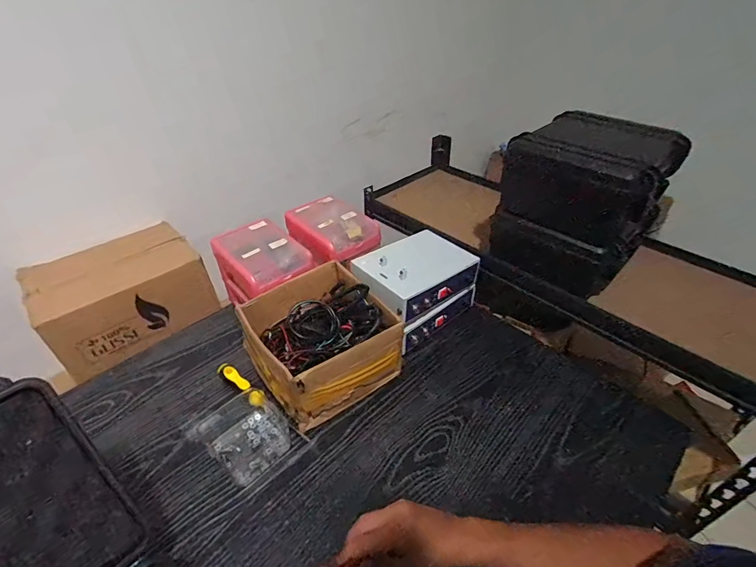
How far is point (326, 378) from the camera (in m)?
0.617
